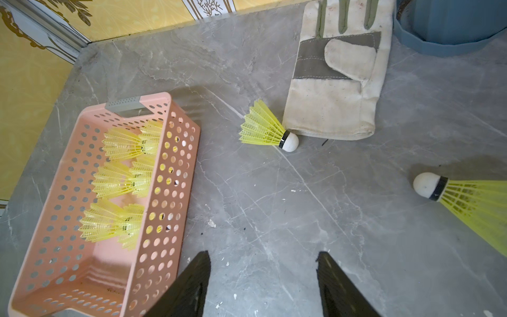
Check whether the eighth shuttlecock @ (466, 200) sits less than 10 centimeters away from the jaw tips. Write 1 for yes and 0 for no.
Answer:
0
